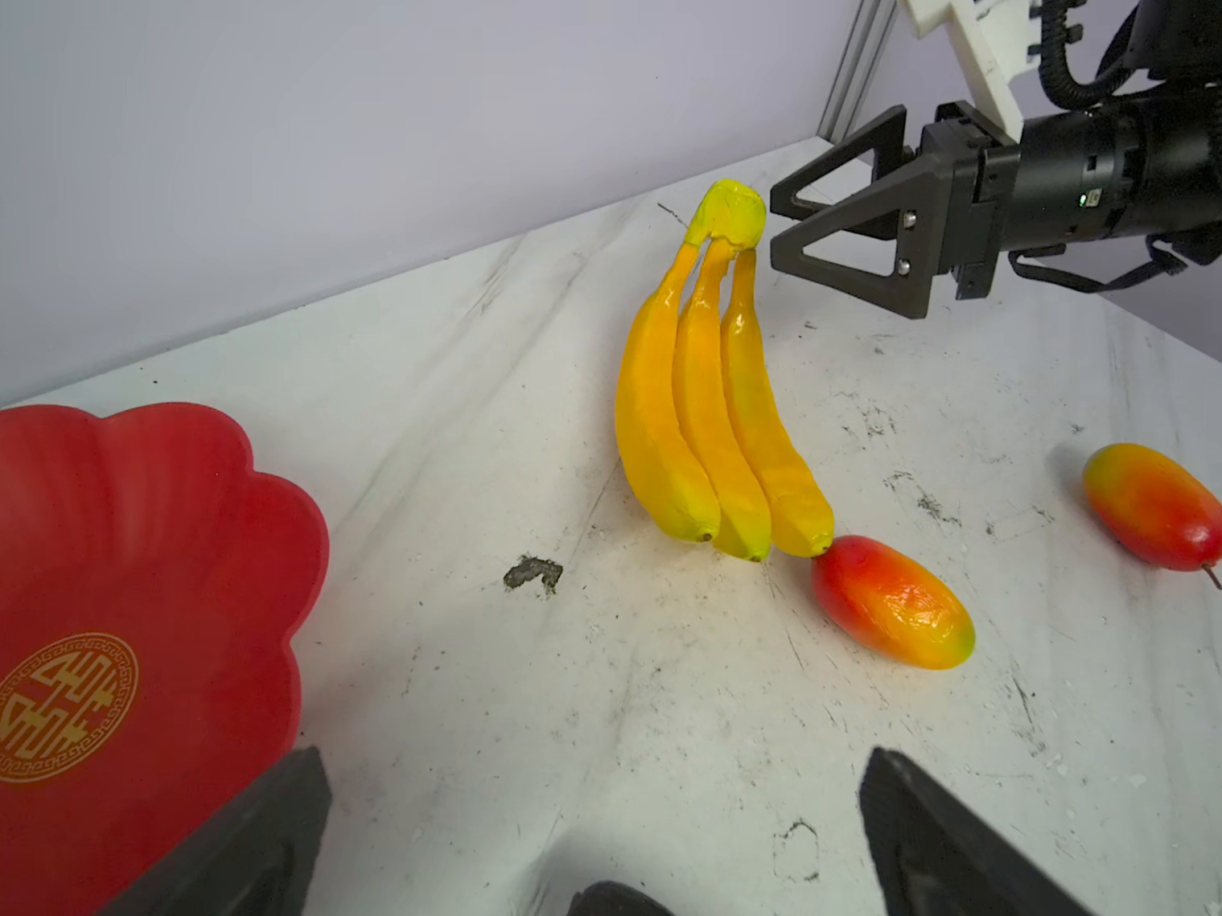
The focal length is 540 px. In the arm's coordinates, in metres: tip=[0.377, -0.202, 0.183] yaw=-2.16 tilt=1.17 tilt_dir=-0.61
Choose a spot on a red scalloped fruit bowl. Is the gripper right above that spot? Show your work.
Red scalloped fruit bowl: pixel (84, 571)
Going straight down, the gripper lands at: (574, 893)
Gap right in the picture ~ -0.250 m
Gap up in the picture ~ 0.124 m
Picture right, in the arm's axes = (cos(yaw), sin(yaw)) = (cos(-2.16), sin(-2.16)) = (-0.556, -0.831)
Picture up, in the arm's axes = (-sin(yaw), cos(yaw)) = (0.831, -0.556)
Move = gap right * picture right + gap up * picture up = -0.250 * (-0.556, -0.831) + 0.124 * (0.831, -0.556) = (0.242, 0.139) m
Target = tip + move = (0.377, -0.202) + (0.242, 0.139) = (0.619, -0.063) m
Length of the move = sqrt(0.242**2 + 0.139**2) = 0.279 m
Lined up (within 0.02 m)? 0.279 >= 0.02, so no
